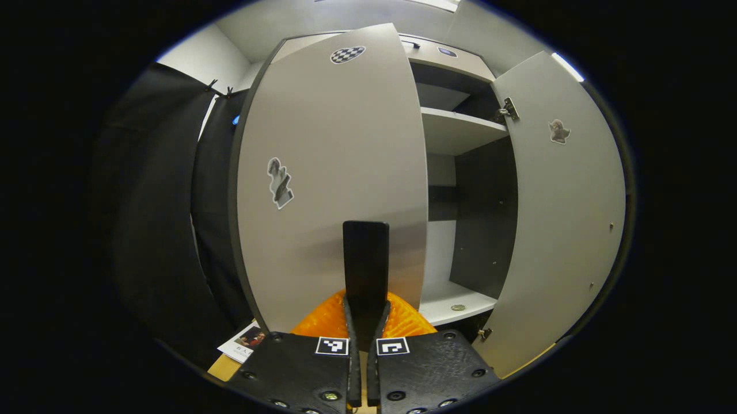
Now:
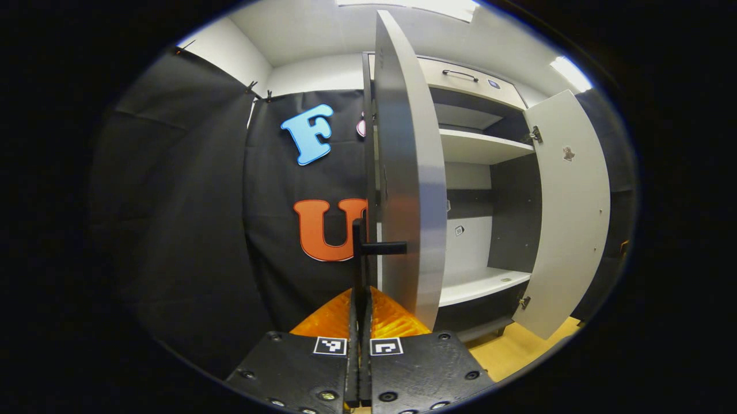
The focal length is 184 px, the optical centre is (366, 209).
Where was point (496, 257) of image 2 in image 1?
[457, 273]
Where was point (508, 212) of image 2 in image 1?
[475, 216]
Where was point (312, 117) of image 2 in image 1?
hidden
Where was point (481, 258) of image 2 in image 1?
[442, 271]
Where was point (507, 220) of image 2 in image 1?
[473, 226]
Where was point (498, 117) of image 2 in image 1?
[464, 93]
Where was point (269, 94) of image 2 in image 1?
[230, 90]
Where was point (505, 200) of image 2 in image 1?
[472, 200]
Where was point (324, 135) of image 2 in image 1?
hidden
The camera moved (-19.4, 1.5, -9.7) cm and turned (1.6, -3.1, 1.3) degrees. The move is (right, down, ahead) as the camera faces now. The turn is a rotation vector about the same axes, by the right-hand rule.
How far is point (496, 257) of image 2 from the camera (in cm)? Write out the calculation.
In image 1: (457, 273)
Lens distortion: too large to triangulate
Depth ≈ 59.2 cm
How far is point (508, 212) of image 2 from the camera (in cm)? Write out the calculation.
In image 1: (475, 216)
Lens distortion: too large to triangulate
Depth ≈ 52.6 cm
